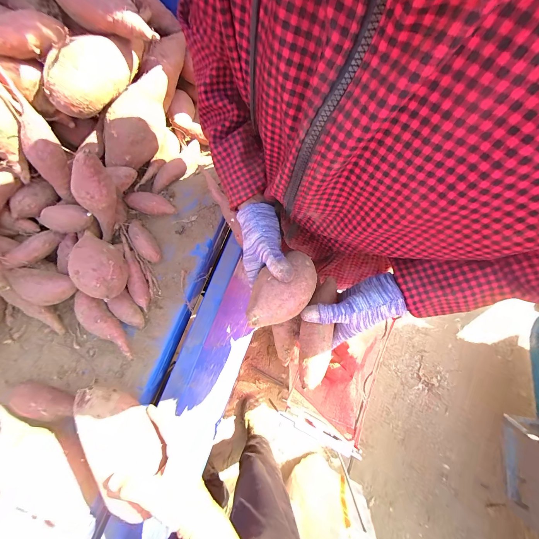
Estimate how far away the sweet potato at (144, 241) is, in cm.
46.3
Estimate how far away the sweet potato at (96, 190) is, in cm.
39.5
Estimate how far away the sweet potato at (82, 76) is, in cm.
36.1
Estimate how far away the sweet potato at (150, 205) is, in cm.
48.2
